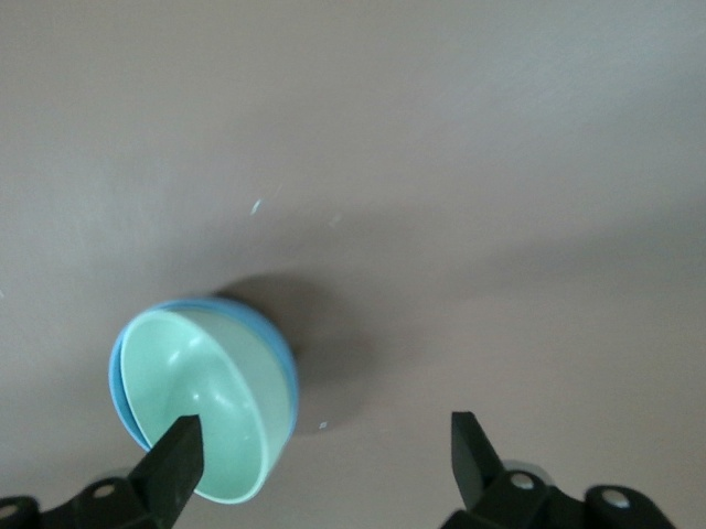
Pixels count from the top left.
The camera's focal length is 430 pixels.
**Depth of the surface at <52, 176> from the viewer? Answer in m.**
0.325 m

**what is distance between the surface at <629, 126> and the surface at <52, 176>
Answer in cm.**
40.8 cm

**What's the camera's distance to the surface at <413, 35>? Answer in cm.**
26.5 cm

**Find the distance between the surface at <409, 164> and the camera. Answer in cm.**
28.5 cm

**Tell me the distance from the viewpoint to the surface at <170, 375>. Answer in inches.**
12.4 in

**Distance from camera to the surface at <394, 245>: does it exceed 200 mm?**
yep

